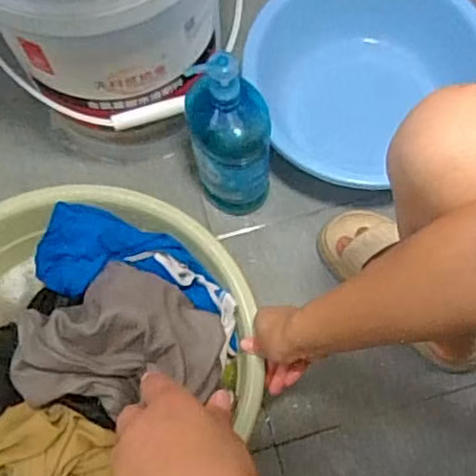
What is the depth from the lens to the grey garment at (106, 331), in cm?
66.1
